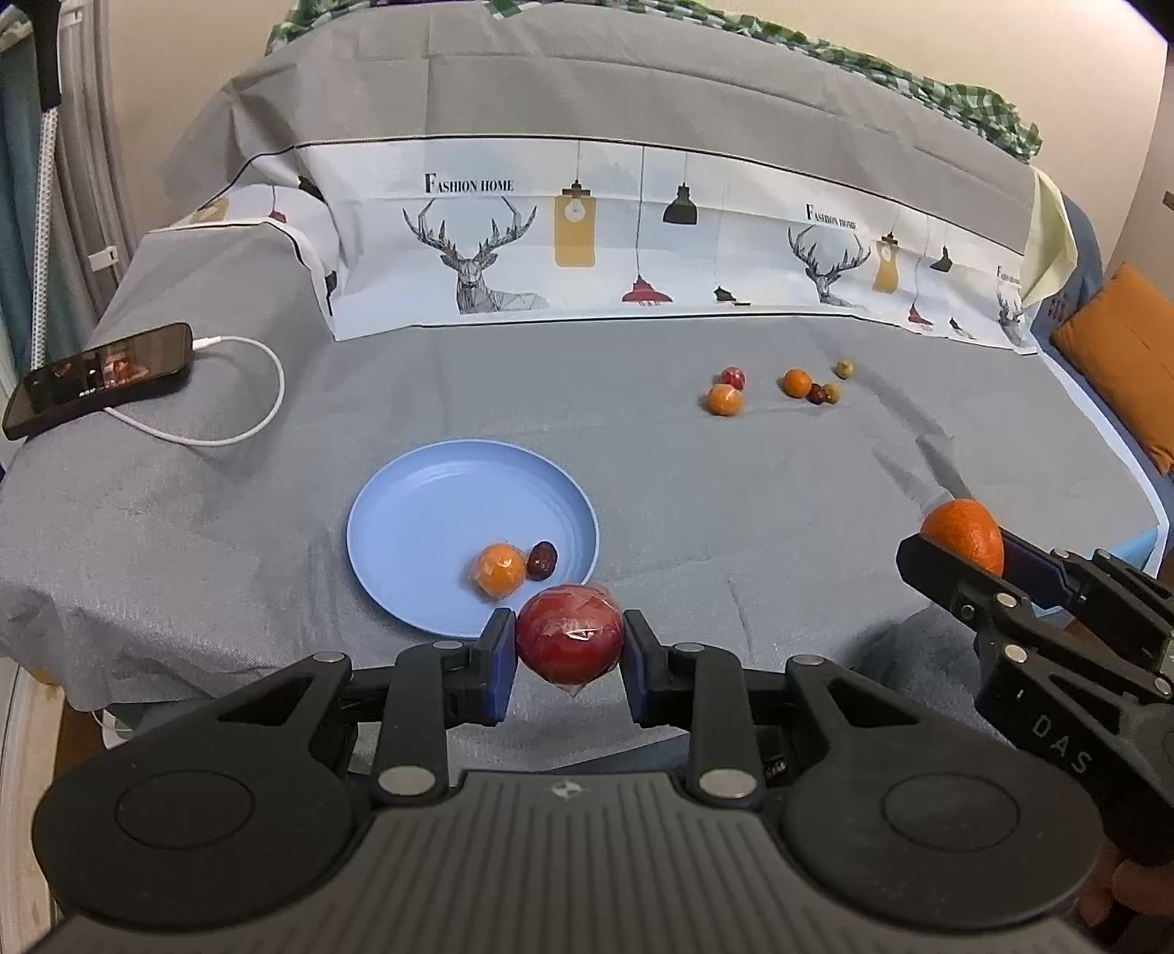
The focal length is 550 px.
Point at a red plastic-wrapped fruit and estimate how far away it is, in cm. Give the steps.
Position in the image: (569, 627)
Edges: (525, 663), (615, 604)
Size in the image = √((615 − 525)² + (663 − 604)²) = 108 px
Actual size ≈ 2.7 cm
Distance = focal length × actual size ÷ size in the image = 550 × 2.7 ÷ 108 = 13.8 cm
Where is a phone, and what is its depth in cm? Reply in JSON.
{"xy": [152, 362], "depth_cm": 29.0}
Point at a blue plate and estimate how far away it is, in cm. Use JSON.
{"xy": [438, 505], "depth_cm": 45.7}
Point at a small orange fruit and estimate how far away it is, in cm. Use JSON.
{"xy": [963, 528], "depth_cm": 15.5}
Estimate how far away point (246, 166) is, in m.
0.574
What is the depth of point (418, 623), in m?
0.377
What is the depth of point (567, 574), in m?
0.427
